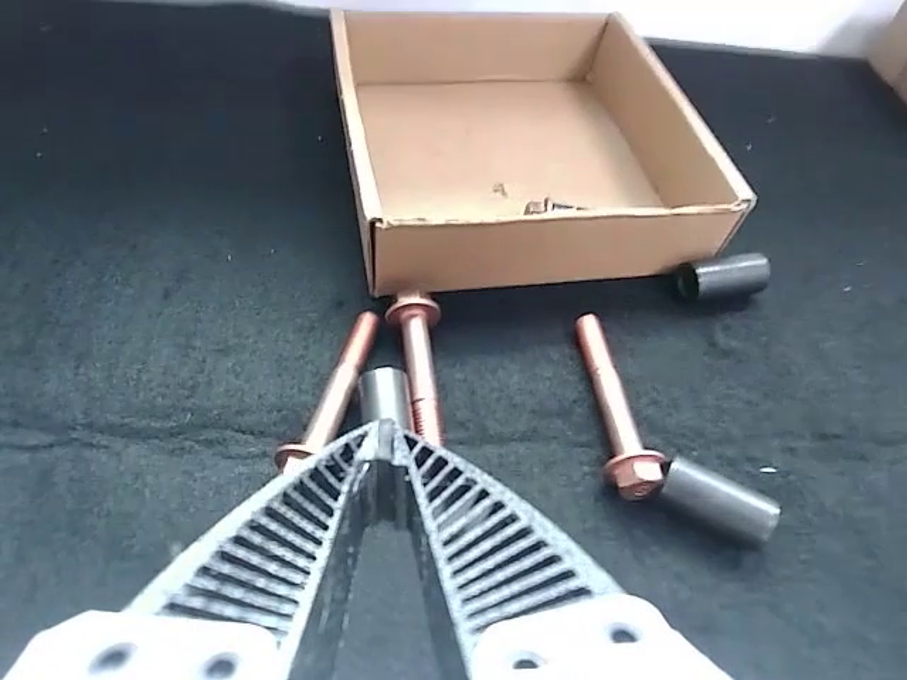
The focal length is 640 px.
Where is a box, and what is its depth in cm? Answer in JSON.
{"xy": [553, 252], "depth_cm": 30.3}
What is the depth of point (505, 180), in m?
0.38
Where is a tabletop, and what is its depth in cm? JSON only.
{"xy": [142, 284], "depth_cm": 30.4}
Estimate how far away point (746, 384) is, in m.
0.27
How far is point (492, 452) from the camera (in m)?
0.24
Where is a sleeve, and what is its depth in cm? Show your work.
Pixel: (383, 394)
Opposite edges: (360, 398), (408, 398)
Size in the image = 408 − 360 = 48 px
Actual size ≈ 1.9 cm
Distance from the camera = focal length × actual size ÷ size in the image = 640 × 1.9 ÷ 48 = 25.3 cm
